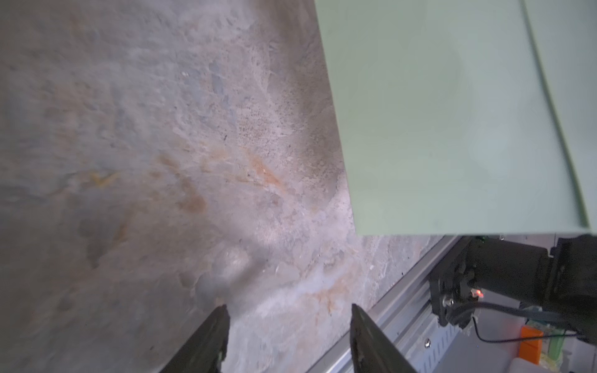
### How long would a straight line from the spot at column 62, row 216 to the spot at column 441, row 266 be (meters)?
0.308m.

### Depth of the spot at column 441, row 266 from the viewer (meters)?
0.235m.

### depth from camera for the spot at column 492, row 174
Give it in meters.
0.079m.

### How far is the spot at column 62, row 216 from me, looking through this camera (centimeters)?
7.8cm.

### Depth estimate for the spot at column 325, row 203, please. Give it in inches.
5.8in.

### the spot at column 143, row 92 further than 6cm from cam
Yes.

